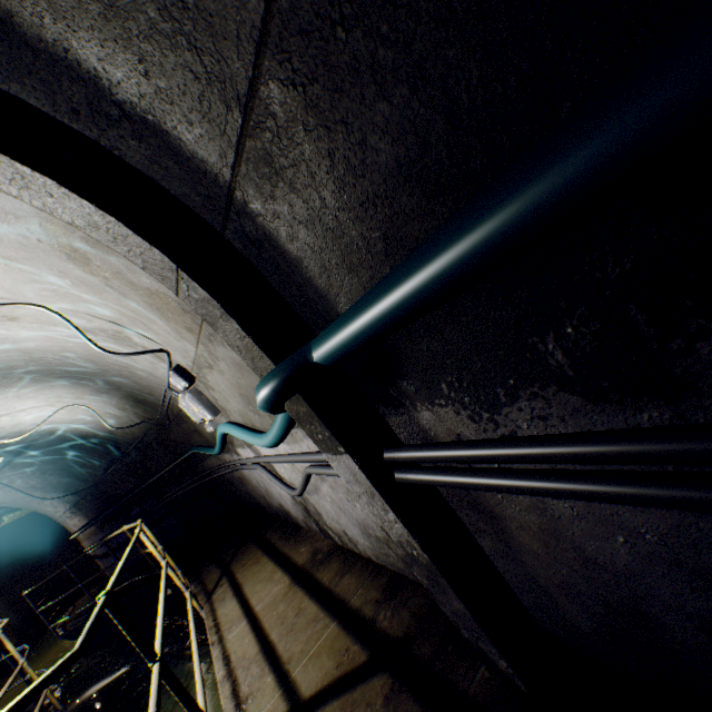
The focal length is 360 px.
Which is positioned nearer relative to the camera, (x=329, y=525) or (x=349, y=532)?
(x=349, y=532)

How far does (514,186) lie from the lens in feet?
1.66

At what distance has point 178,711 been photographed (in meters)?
4.58

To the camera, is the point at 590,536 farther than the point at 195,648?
No

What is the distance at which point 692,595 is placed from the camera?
2.94 feet

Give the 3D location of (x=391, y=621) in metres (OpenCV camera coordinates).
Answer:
(0.22, 1.70, 2.28)

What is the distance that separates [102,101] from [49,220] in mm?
1083

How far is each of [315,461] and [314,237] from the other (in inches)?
59.3

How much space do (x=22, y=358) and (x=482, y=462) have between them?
5.34 metres

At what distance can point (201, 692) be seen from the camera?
238cm

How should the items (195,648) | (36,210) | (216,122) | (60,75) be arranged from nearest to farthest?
(216,122)
(60,75)
(36,210)
(195,648)

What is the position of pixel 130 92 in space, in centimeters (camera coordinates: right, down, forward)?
(-66, -77, 104)

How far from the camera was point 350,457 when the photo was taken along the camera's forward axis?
1387 mm

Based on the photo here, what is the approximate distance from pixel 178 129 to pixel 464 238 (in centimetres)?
99

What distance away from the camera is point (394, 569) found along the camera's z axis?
2680 mm

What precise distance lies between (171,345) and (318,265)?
2403mm

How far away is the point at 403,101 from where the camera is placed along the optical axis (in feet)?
2.20

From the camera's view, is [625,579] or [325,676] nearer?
[625,579]

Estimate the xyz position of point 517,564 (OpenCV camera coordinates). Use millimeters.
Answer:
(638, 822, 1402)

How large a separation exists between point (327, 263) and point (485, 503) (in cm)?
103

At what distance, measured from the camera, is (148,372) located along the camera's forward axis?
446cm

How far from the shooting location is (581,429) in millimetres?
850

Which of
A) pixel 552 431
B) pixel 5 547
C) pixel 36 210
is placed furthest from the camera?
pixel 5 547
